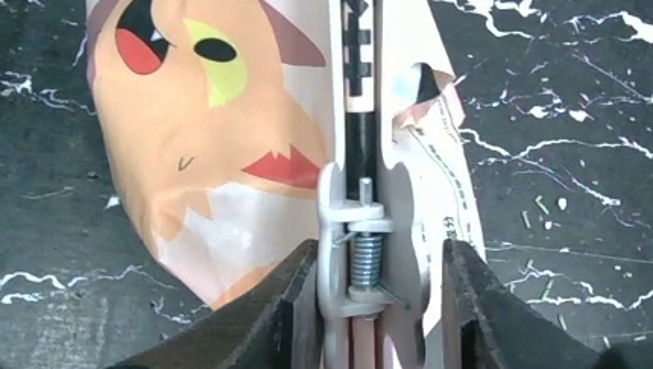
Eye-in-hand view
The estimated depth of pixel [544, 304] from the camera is 0.293 meters.
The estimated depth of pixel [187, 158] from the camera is 0.187 meters.
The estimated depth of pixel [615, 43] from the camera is 0.329 meters.
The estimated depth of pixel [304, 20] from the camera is 0.169 meters.
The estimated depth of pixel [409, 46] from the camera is 0.156 meters.
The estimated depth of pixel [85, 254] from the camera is 0.275 meters.
